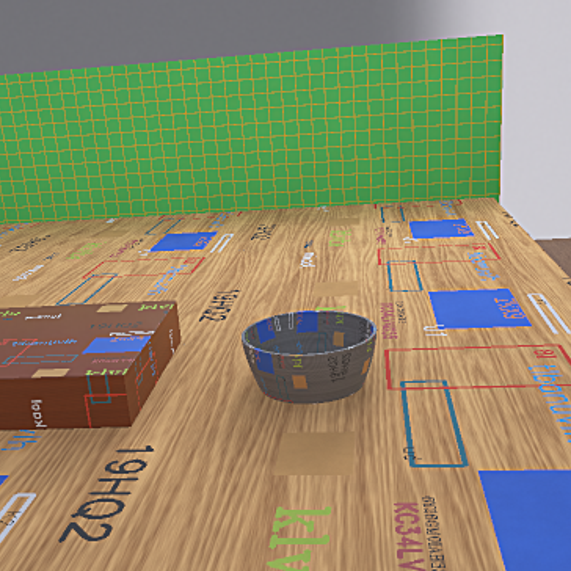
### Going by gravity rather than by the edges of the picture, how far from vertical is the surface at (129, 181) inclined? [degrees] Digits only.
0

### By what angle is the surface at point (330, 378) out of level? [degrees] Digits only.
75

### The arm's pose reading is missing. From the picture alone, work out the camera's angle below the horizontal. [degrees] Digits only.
16

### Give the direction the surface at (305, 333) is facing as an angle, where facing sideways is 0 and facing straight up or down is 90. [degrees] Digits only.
14

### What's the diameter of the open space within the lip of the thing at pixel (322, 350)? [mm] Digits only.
104

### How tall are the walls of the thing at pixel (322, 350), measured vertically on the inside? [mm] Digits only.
37

